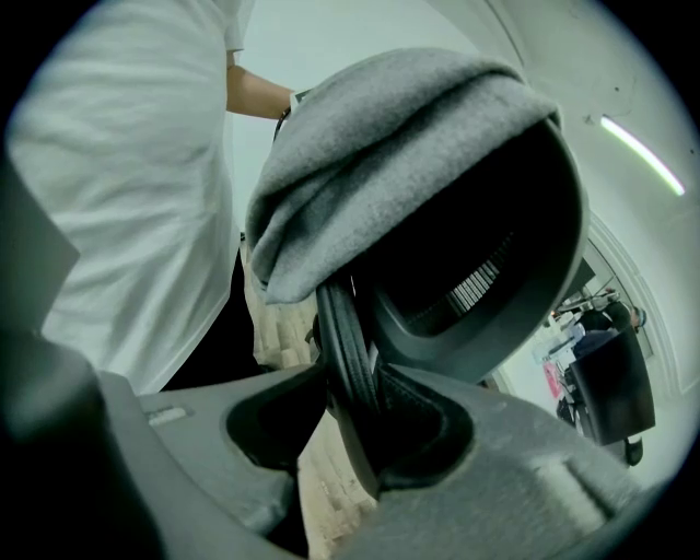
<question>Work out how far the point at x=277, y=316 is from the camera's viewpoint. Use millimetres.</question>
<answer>It's roughly 1259 mm from the lens.</answer>
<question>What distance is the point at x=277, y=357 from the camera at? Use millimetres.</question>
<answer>1049 mm or so.</answer>
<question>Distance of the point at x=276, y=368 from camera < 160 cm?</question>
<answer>Yes</answer>
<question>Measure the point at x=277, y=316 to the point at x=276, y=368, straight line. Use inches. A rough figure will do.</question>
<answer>roughly 16 in</answer>
